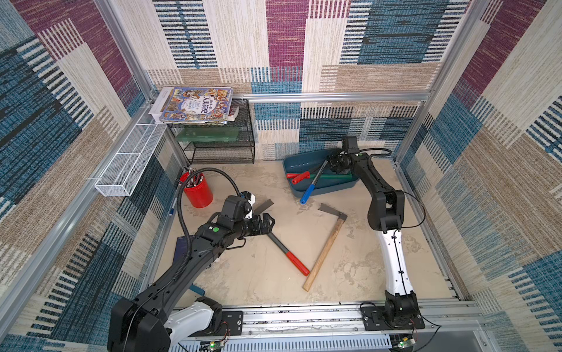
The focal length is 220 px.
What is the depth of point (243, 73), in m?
0.890
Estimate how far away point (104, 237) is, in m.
0.705
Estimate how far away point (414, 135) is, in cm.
111.7
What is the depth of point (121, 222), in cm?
77.6
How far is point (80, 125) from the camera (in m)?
0.625
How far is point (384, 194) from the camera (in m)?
0.698
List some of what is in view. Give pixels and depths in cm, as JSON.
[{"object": "colourful picture book", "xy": [208, 106], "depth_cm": 81.2}, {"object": "white wire mesh basket", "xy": [130, 160], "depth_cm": 76.4}, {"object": "green tray on shelf", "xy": [201, 134], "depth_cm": 101.8}, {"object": "red pen cup", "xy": [197, 190], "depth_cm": 94.7}, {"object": "black wire shelf rack", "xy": [241, 151], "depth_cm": 122.3}]
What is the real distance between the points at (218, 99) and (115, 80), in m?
0.342
